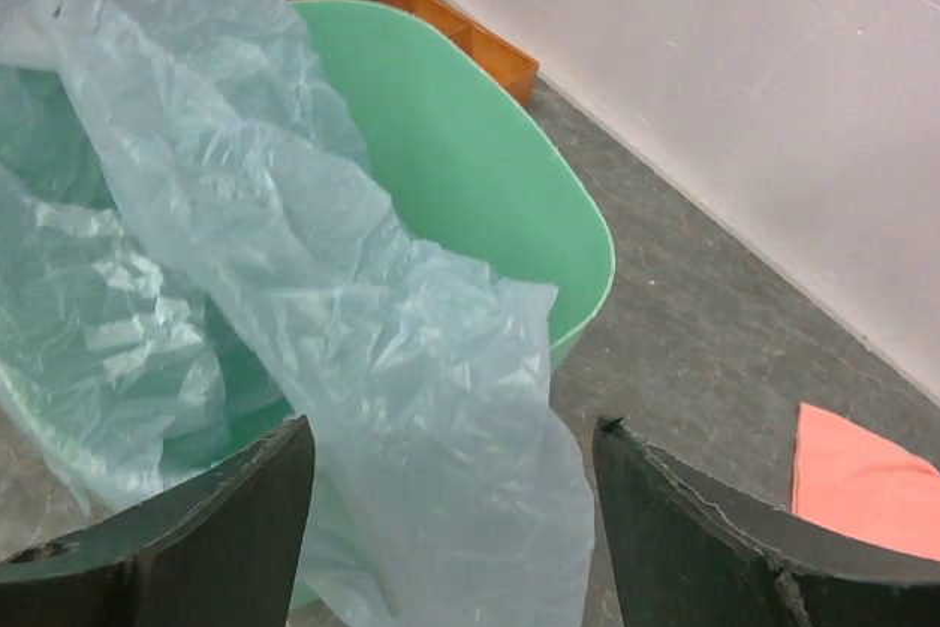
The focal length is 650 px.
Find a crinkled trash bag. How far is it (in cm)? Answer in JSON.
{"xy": [186, 259], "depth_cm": 18.3}
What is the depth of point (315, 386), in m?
0.164
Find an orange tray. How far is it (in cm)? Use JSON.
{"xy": [508, 65], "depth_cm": 68.0}
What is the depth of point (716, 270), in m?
0.620
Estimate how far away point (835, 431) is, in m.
0.538
